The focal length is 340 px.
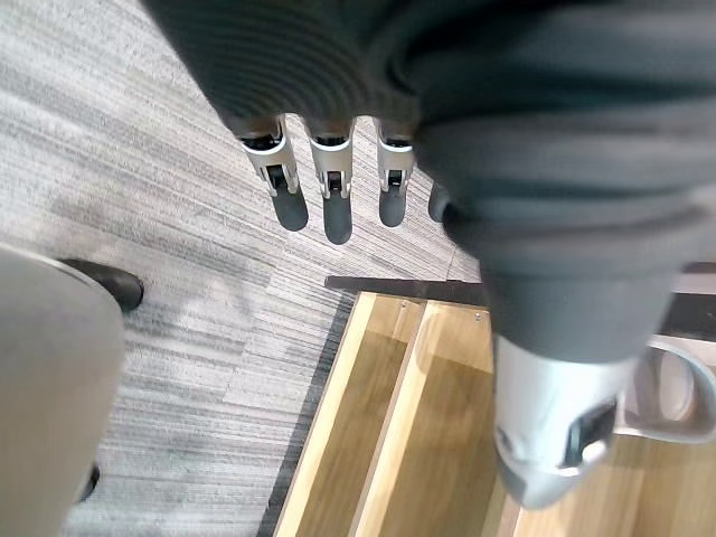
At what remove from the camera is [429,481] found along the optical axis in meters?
0.41

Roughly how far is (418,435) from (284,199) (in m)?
0.35

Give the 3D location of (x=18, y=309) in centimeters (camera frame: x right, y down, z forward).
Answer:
(-16.1, 1.4, 15.6)

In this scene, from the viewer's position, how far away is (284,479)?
630mm

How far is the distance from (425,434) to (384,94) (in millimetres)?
410

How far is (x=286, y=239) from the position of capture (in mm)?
612

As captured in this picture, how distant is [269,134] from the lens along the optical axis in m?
0.11

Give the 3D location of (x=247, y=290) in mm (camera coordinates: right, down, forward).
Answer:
(-205, 20, 581)

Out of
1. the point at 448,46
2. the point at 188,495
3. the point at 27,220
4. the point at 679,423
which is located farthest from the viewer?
the point at 188,495

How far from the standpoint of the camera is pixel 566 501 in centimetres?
27.0

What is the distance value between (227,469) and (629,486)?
1.855ft

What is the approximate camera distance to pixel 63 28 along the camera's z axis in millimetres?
440

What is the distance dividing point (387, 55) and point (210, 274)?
555 millimetres

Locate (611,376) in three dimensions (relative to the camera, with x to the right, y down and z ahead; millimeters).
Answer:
(45, 18, 62)

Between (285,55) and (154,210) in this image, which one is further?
(154,210)

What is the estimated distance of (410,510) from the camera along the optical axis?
15.68 inches

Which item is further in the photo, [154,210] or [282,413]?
[282,413]

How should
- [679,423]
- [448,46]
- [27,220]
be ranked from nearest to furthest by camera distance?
[448,46], [679,423], [27,220]

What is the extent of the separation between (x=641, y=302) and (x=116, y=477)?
670 mm

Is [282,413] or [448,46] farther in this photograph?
[282,413]

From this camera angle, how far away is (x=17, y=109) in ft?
1.39

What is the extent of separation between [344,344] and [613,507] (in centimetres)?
38.4

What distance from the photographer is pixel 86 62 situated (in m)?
0.46
